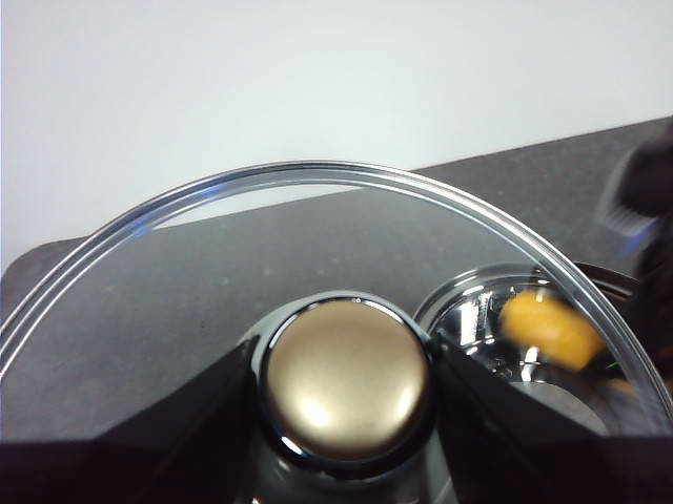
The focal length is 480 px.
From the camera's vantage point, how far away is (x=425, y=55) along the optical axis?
2.479 ft

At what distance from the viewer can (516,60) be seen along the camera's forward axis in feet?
2.595

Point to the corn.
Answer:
(550, 330)

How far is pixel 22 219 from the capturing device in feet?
2.618

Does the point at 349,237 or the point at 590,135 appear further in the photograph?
the point at 590,135

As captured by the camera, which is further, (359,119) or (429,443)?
(359,119)

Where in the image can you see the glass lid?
[210, 264]

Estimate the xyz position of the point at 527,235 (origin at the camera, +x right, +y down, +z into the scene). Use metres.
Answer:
(0.070, -0.007, 0.185)

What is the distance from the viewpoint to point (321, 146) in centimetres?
81.8

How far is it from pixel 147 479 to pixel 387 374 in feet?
0.165

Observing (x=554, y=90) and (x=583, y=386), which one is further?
(x=554, y=90)

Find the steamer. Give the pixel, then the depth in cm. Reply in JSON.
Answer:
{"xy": [484, 314], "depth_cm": 44.2}

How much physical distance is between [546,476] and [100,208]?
86.9 cm

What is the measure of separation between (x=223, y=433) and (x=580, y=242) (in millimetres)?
684

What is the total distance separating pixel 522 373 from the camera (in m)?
0.406

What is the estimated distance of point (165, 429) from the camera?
82 mm

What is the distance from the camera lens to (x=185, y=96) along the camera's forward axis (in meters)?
0.722

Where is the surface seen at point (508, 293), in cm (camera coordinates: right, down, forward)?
(15.1, 3.8, 44.1)

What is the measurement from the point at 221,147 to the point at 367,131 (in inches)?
9.68

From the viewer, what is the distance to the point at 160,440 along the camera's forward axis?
78 mm
